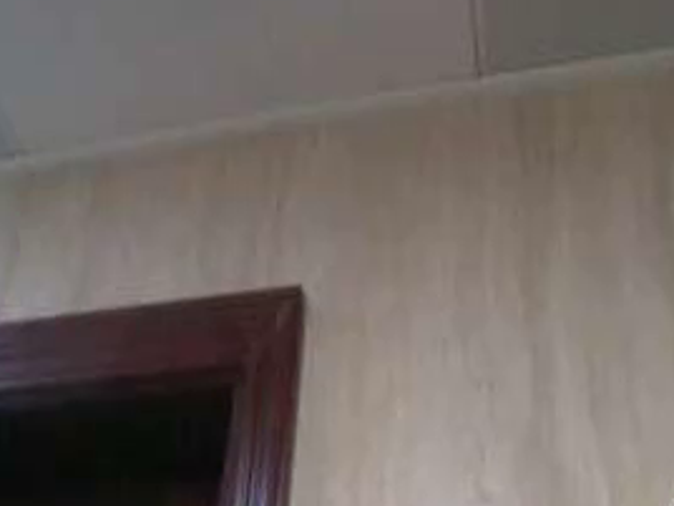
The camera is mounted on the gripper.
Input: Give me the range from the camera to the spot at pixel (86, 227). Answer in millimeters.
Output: About 1051 mm.
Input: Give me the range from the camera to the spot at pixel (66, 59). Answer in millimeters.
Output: About 1029 mm.
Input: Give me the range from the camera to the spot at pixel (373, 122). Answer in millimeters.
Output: About 1017 mm.
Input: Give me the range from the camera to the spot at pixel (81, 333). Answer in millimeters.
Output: About 933 mm.
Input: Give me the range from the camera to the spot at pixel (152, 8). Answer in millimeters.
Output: About 978 mm.
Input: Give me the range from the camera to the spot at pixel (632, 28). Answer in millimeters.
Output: About 928 mm.
